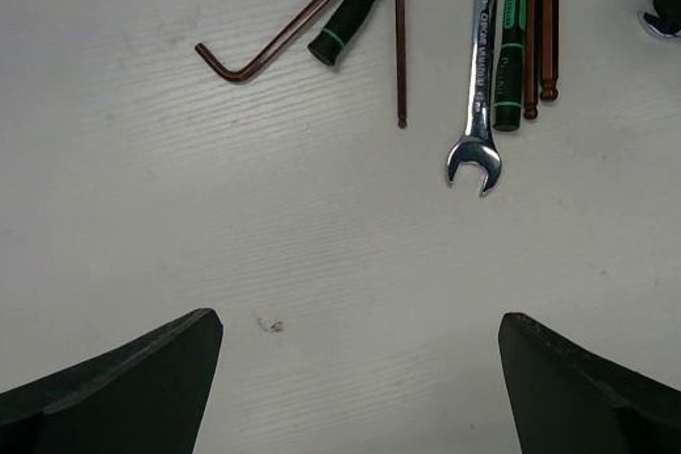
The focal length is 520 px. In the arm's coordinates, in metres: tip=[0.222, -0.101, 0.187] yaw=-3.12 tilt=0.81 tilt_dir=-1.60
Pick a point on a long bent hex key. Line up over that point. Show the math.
Long bent hex key: pixel (292, 30)
Where the gripper would land: (358, 270)
Gap right in the picture ≈ -0.039 m
Gap up in the picture ≈ 0.144 m
Picture right, in the arm's axes = (cos(yaw), sin(yaw)) = (cos(-3.12), sin(-3.12)) = (-1.000, -0.022)
Picture up, in the arm's axes = (-sin(yaw), cos(yaw)) = (0.022, -1.000)
Move = gap right × picture right + gap up × picture up = -0.039 × (-1.000, -0.022) + 0.144 × (0.022, -1.000) = (0.042, -0.143) m
New position = tip + move = (0.222, -0.101) + (0.042, -0.143) = (0.264, -0.244) m
Distance to move = √(0.042² + (-0.143)²) = 0.149 m
Lined up before moving (within 0.02 m)? 0.149 ≥ 0.02, so no
